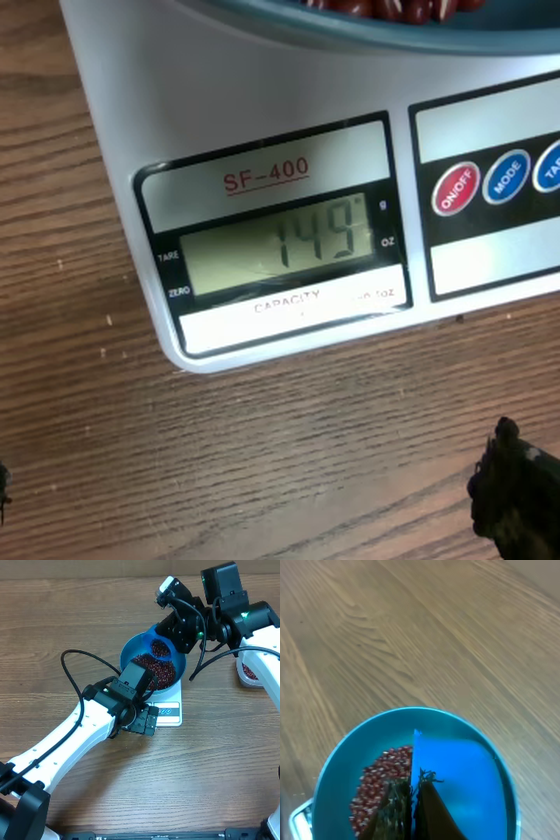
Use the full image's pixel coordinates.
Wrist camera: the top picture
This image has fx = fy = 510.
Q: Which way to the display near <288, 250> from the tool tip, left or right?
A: right
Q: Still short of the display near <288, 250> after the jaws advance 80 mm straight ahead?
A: no
